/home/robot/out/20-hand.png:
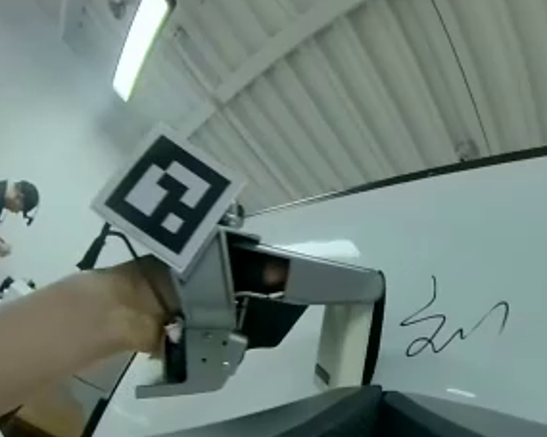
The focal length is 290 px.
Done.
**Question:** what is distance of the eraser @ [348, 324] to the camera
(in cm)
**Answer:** roughly 20.7 cm

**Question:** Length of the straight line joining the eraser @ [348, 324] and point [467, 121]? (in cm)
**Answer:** roughly 152.4 cm

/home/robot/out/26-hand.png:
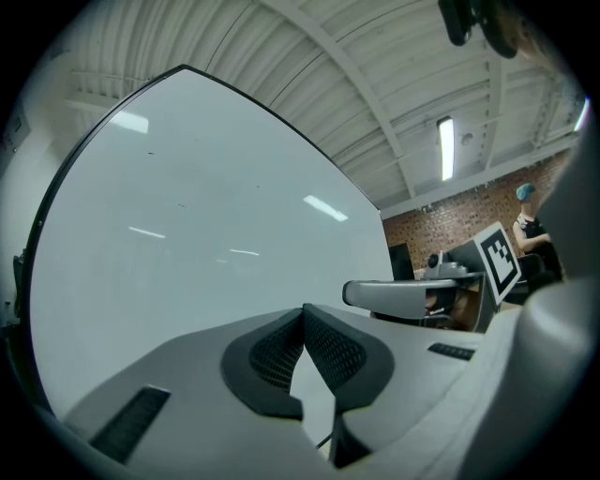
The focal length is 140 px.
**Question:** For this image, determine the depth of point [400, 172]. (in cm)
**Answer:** roughly 194.7 cm

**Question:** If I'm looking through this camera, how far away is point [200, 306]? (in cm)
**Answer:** roughly 12.5 cm

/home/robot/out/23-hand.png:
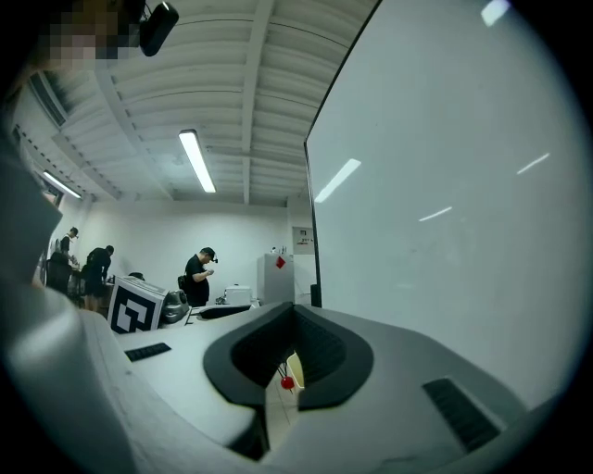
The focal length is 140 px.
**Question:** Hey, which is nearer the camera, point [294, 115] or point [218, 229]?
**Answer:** point [294, 115]

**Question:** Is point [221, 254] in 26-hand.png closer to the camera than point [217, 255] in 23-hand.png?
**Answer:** yes

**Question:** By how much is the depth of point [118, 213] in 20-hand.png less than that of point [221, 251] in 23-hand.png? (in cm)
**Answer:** 230.9 cm

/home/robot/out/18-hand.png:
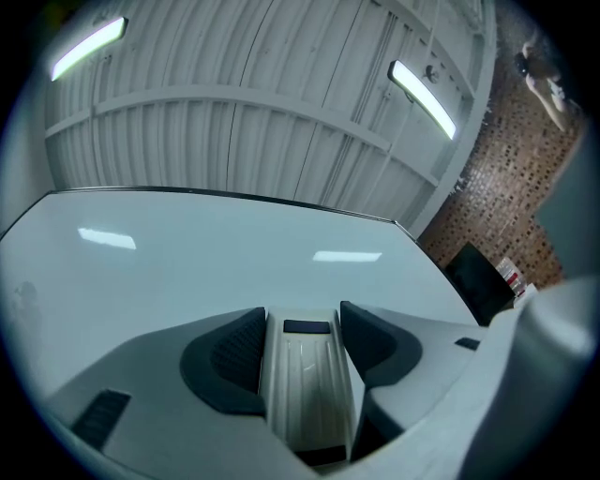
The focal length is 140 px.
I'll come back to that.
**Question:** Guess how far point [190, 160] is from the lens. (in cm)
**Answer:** roughly 100.5 cm

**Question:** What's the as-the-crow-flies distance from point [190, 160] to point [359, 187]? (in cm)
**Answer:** roughly 182.9 cm

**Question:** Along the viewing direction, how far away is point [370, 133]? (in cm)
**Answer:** roughly 110.6 cm

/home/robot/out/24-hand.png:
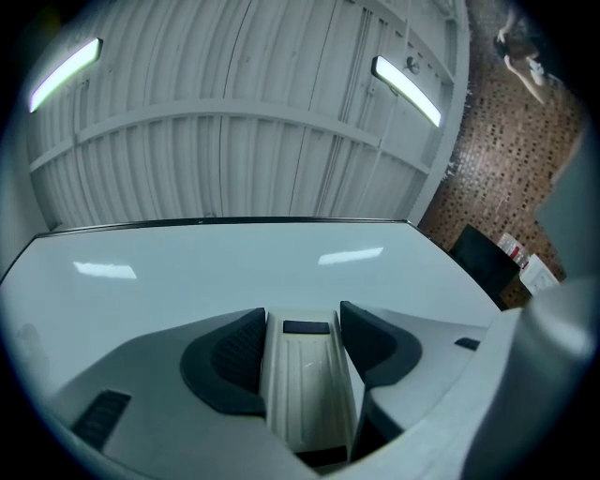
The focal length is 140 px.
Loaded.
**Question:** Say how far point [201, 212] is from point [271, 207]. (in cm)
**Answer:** roughly 71.3 cm

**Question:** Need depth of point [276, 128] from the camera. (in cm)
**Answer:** roughly 102.2 cm

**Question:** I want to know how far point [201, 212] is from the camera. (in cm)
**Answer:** roughly 122.5 cm

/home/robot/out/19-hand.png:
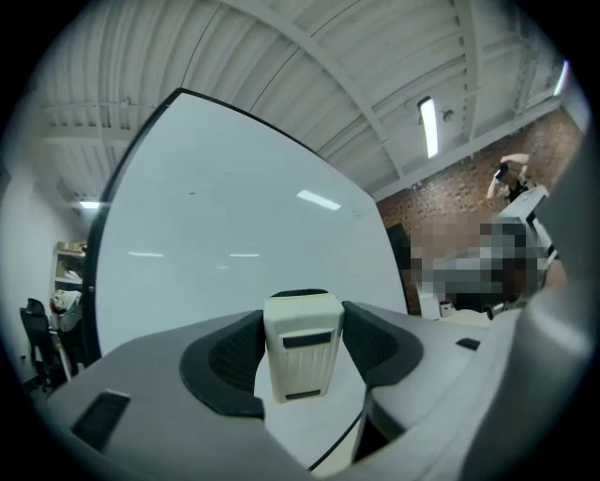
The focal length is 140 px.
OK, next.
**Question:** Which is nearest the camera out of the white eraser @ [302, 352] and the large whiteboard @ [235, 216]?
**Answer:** the white eraser

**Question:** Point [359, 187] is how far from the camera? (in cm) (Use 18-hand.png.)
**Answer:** roughly 160.6 cm

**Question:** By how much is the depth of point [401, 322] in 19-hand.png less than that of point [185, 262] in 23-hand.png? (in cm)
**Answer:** 216.6 cm

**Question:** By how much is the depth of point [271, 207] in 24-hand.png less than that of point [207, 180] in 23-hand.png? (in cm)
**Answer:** 26.9 cm

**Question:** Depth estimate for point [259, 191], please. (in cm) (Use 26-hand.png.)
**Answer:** roughly 22.4 cm

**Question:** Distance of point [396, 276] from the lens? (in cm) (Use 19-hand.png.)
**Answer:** roughly 76.6 cm

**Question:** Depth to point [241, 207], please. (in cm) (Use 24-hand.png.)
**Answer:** roughly 134.3 cm

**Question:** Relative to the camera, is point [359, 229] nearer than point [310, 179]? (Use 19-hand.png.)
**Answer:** no

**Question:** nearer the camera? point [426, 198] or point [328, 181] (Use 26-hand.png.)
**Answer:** point [328, 181]

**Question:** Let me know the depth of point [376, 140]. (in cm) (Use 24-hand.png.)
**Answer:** roughly 120.9 cm

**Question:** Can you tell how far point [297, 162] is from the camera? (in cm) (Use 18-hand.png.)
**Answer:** roughly 127.9 cm

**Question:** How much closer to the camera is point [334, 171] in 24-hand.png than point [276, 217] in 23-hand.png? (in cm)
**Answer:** 149.1 cm

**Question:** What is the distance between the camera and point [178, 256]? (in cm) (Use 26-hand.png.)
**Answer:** roughly 12.2 cm

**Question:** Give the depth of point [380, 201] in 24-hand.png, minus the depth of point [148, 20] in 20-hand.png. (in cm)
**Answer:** 37.9 cm

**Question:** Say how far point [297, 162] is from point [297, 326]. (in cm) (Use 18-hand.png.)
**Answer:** roughly 143.7 cm

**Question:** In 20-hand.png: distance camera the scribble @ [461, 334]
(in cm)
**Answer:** roughly 18.1 cm

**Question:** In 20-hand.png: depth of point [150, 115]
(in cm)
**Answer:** roughly 303.2 cm

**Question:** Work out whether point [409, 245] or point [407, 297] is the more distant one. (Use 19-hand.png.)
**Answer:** point [407, 297]

